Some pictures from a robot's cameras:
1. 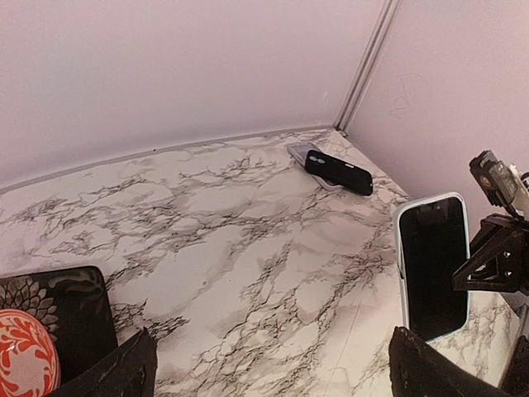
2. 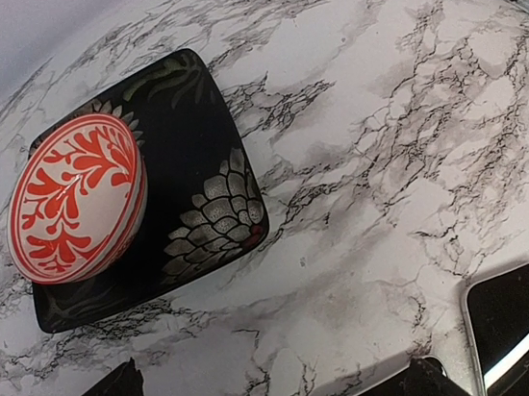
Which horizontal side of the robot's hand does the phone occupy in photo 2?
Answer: Right.
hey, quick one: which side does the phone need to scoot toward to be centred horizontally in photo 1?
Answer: Left.
